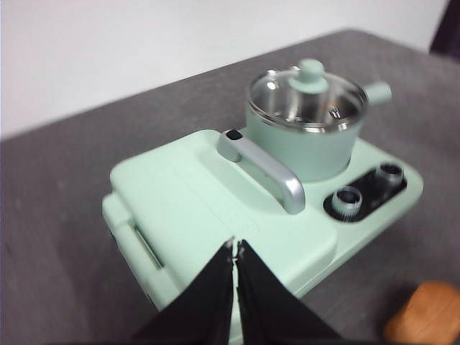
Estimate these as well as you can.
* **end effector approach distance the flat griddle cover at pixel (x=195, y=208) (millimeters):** 224
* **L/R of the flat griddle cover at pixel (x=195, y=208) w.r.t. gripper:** left
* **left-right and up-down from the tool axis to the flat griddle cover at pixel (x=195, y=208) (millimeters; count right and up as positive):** -46, -95
